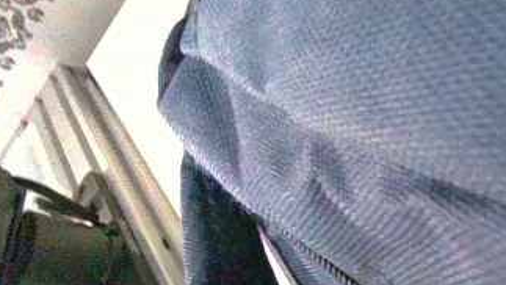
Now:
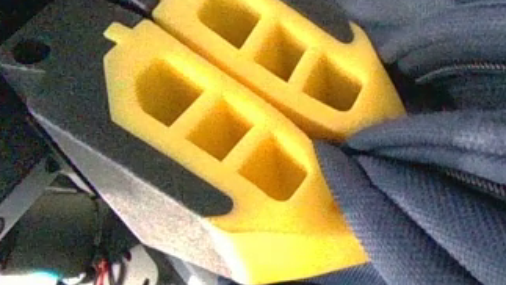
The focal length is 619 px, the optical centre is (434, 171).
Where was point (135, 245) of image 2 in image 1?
out of view
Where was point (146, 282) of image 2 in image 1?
out of view
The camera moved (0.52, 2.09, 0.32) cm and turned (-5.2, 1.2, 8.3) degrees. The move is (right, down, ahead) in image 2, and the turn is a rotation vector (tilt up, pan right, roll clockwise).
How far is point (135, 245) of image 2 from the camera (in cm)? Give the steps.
Same point in image 1: out of view, so can't triangulate
Depth by eye: about 41.5 cm
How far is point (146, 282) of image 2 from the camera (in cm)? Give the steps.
Same point in image 1: out of view, so can't triangulate
Depth by eye: about 40.3 cm
